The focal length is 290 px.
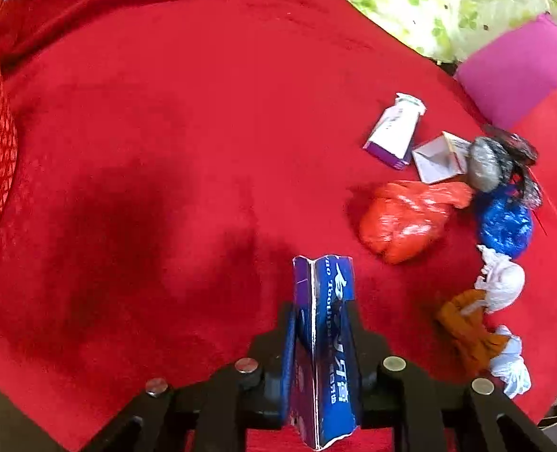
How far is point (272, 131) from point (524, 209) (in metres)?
0.275

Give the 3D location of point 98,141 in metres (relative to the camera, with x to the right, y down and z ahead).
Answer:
(-0.150, -0.069, 0.200)

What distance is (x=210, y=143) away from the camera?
231 mm

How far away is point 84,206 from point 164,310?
0.096 meters

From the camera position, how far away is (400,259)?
0.689ft

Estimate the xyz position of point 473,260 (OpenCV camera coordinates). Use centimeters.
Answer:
(20.6, 3.5, 25.9)

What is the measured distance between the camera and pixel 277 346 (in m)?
0.086

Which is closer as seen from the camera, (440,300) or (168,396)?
(168,396)

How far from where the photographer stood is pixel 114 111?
21.8cm

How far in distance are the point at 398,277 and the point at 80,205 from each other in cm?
25.0

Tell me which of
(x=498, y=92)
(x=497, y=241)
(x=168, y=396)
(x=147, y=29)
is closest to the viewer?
(x=168, y=396)

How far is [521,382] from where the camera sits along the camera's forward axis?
181mm

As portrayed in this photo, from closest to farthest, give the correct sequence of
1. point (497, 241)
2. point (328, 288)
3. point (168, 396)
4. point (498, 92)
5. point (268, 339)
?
1. point (168, 396)
2. point (268, 339)
3. point (328, 288)
4. point (497, 241)
5. point (498, 92)

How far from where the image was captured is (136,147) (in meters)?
0.209

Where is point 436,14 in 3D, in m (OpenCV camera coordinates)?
(0.472, -0.685, 0.645)

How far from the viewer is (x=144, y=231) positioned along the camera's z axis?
183 mm

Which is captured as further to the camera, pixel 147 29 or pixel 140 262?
pixel 147 29

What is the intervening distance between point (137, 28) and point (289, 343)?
416mm

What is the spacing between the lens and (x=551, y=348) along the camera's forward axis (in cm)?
24.7

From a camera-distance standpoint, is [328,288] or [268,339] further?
[328,288]

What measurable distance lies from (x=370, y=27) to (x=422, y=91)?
0.874ft

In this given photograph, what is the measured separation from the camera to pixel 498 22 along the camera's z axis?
0.519 metres

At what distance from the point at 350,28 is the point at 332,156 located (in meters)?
0.419
